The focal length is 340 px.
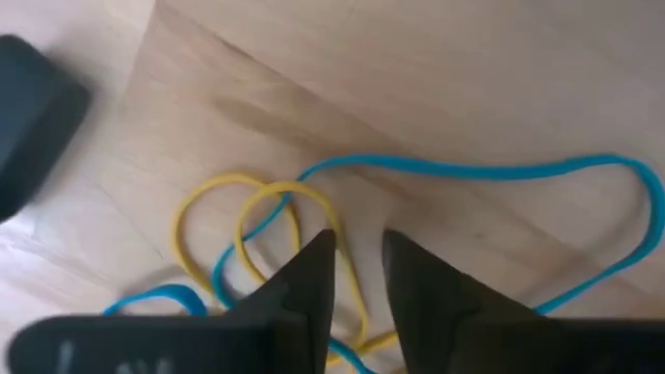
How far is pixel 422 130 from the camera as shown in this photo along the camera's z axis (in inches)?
3.70

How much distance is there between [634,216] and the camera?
0.325ft

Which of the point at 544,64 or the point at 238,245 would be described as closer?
the point at 544,64

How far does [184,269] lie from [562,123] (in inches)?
4.91

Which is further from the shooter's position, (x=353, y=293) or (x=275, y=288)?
(x=353, y=293)

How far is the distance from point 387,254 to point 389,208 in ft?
0.05

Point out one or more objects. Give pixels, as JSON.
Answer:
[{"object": "blue band", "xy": [488, 170]}, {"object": "yellow band", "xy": [264, 212]}]

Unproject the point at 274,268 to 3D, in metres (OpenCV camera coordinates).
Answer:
(-0.019, 0.027, 0.113)

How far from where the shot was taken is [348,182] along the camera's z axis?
10.0cm

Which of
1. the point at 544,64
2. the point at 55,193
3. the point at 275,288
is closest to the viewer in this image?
the point at 275,288

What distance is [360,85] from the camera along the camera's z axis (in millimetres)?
91

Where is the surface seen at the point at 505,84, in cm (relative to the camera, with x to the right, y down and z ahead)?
(4.6, -2.7, 8.8)

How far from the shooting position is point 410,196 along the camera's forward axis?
0.10 m

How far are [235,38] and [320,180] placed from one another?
0.147 feet

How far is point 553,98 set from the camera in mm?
89

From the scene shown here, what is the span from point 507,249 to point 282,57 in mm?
88

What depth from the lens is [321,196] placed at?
4.02 inches

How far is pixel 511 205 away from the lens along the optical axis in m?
0.10
